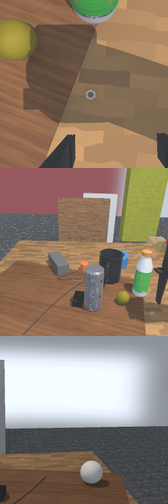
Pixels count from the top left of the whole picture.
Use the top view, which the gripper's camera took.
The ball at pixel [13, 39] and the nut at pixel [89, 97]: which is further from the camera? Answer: The nut
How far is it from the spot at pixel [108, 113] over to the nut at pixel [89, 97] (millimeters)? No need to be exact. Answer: 27mm
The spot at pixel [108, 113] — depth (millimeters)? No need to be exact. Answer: 193mm
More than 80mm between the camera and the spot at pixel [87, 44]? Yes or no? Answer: Yes
